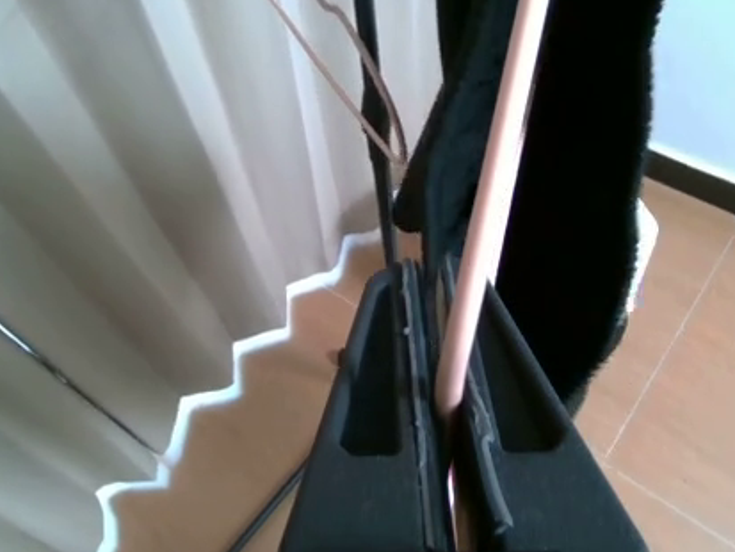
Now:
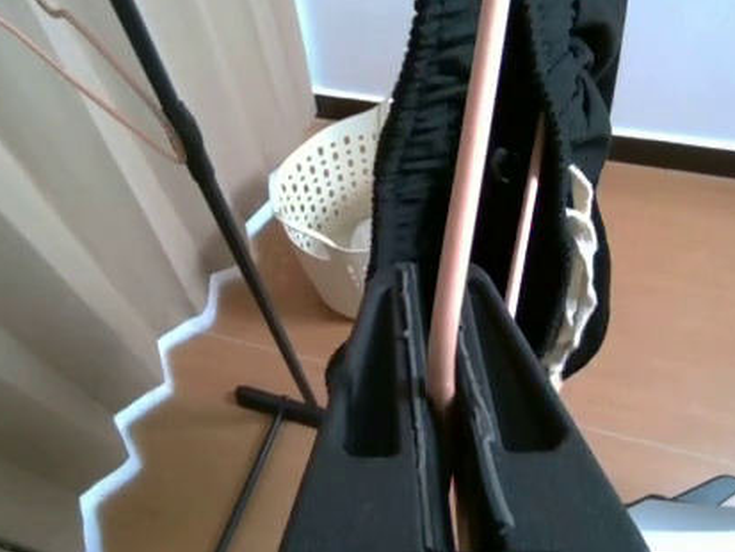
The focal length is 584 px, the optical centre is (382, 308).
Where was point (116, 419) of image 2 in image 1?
[234, 346]
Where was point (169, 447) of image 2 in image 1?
[267, 384]
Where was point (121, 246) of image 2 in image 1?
[281, 191]
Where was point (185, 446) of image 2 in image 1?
[282, 386]
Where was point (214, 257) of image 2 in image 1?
[355, 219]
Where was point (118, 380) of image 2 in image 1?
[248, 312]
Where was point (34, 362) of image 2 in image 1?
[181, 273]
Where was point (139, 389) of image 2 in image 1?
[262, 325]
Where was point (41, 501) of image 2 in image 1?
[151, 393]
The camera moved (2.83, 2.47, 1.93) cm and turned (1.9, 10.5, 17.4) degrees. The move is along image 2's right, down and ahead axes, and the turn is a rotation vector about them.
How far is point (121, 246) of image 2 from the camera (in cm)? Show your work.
In image 1: (281, 191)
Lens distortion: small
Without the rotation = (281, 191) rotated by (-1.9, -10.5, -17.4) degrees = (139, 259)
Disparity in x = 139 - 121 = 18 px
Pixels from centre = 139 - 382 = -243 px
Depth = (focal length * move right - pixels from centre * move ahead) / disparity = (584 * 2.83 - (-243) * 1.93) / 18 = (1652.72 - (-468.99)) / 18 = 2121.71 / 18 = 117.9 cm
